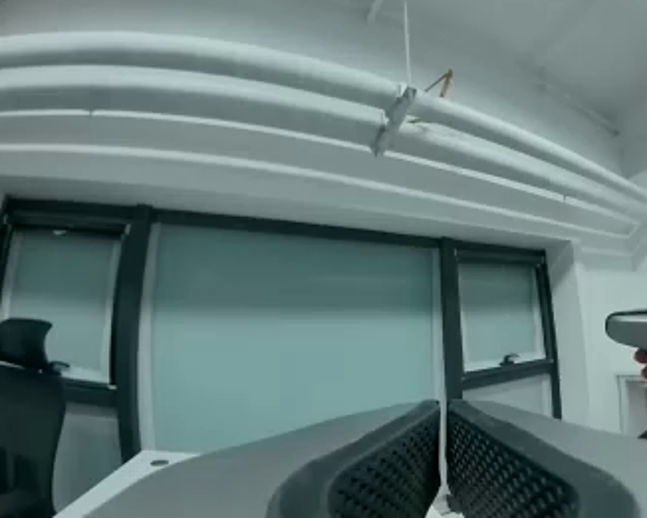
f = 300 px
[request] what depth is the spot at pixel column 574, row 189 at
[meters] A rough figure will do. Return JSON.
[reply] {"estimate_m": 1.4}
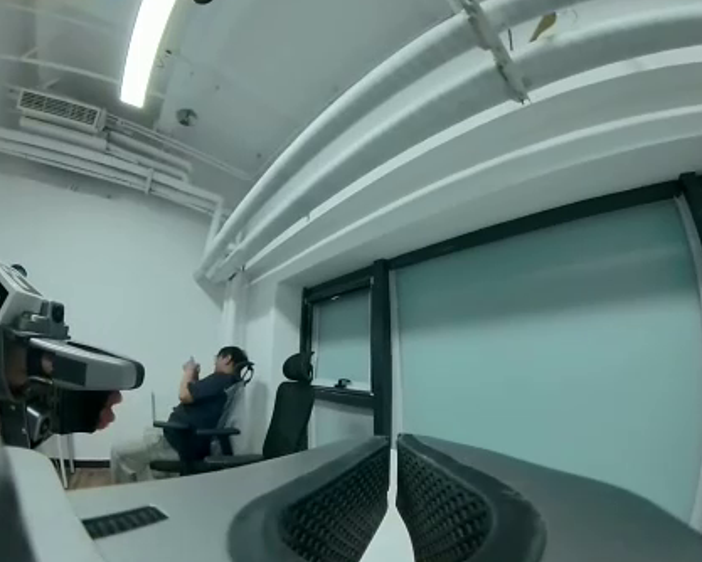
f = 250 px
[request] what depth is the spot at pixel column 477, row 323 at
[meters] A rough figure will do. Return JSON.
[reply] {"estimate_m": 1.2}
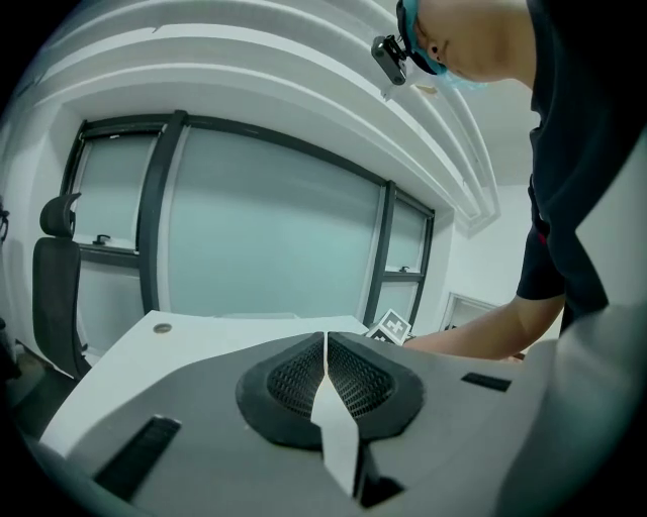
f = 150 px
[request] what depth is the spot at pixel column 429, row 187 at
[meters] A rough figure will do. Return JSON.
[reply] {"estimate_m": 1.2}
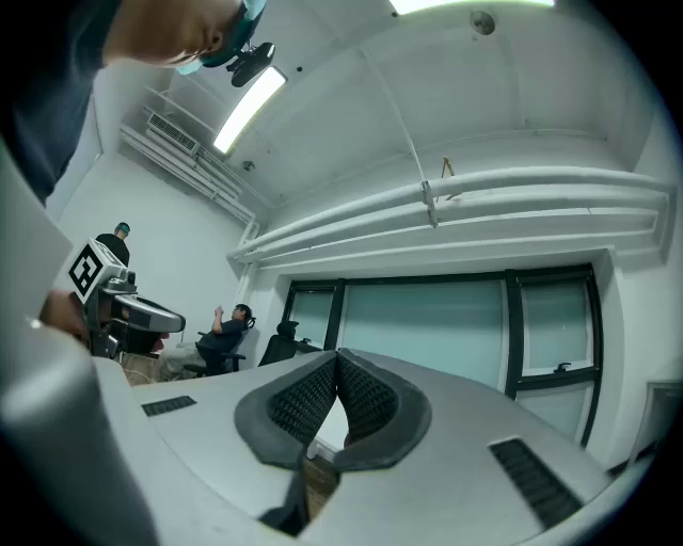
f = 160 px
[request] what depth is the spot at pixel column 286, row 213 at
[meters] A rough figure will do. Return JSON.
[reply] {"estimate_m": 2.8}
